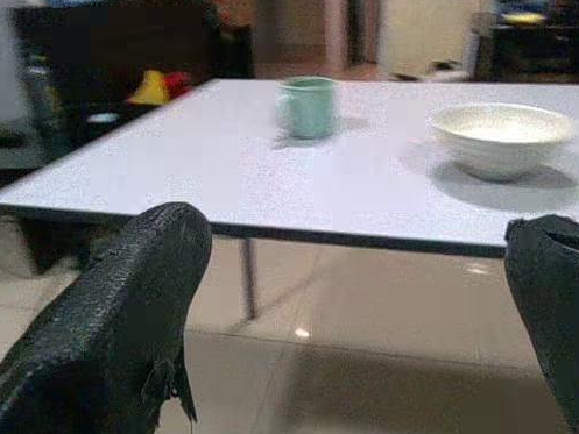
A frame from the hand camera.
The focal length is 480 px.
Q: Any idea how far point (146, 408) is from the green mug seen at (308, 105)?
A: 58.5 centimetres
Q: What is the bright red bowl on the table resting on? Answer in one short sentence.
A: The bowl is not red but whitish, and it rests on the white tabletop.
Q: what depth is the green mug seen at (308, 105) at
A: 62.8 centimetres
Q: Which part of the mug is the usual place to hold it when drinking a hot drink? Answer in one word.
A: Handle
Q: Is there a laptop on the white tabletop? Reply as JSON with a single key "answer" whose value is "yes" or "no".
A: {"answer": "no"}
